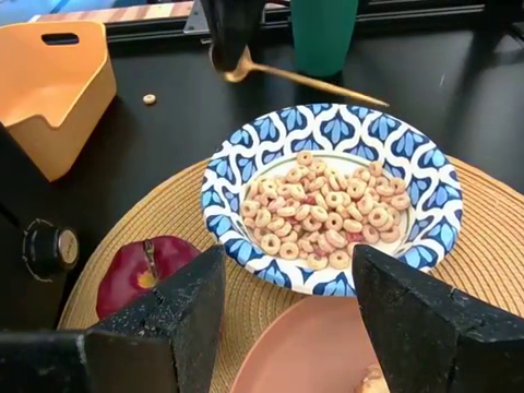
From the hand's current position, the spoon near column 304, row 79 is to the right.
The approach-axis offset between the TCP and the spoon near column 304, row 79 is thirty-five centimetres.
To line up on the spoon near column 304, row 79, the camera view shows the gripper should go up.
